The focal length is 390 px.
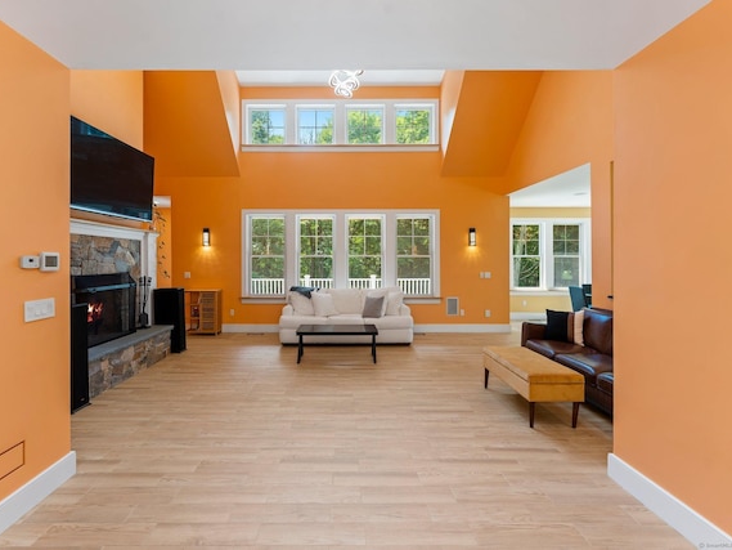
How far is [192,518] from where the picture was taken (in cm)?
206

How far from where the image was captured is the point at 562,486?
7.98 feet

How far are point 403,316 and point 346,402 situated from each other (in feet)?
10.3

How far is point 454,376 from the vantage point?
4.77 meters

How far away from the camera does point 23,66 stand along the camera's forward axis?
6.79ft

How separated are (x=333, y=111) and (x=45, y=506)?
744cm

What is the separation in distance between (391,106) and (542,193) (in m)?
3.41

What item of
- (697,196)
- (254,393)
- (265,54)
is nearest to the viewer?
(697,196)

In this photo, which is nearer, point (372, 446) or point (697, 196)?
point (697, 196)

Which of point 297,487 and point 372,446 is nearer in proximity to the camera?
point 297,487

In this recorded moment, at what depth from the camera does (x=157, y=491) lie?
2.30 m

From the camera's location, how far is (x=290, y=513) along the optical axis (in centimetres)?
212

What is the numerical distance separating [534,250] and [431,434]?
316 inches

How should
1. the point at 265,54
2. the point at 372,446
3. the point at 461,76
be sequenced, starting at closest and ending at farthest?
the point at 265,54 < the point at 372,446 < the point at 461,76

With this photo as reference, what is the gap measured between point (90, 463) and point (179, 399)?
1.28 meters

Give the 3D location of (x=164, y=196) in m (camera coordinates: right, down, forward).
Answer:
(-4.04, -1.57, 7.70)

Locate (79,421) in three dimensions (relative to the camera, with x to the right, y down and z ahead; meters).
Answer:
(-2.46, 1.26, 3.29)

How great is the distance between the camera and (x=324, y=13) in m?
1.93

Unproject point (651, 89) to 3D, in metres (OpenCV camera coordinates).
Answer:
(1.58, -1.03, 2.22)

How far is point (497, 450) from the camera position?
2.88 meters

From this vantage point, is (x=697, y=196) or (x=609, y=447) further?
(x=609, y=447)

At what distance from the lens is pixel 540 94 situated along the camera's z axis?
6.47 meters

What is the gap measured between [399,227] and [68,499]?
6661mm
